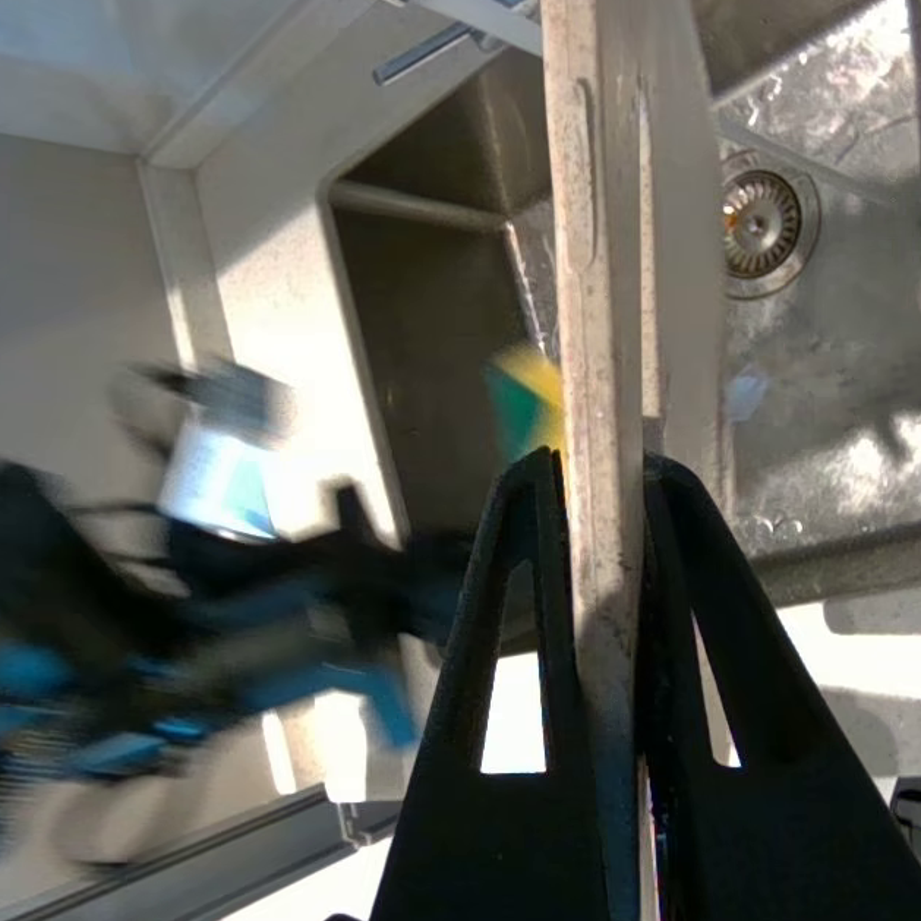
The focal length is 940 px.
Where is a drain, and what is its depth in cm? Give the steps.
Pixel: (772, 205)
Edges: (770, 169), (770, 292)
Apparent size = 292 − 169 = 123 px
Real size ≈ 9.5 cm
Depth = focal length × real size / apparent size = 940 × 9.5 / 123 = 72.6 cm
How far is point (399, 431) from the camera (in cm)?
76.4
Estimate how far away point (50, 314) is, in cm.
76.7
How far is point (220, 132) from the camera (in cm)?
78.9
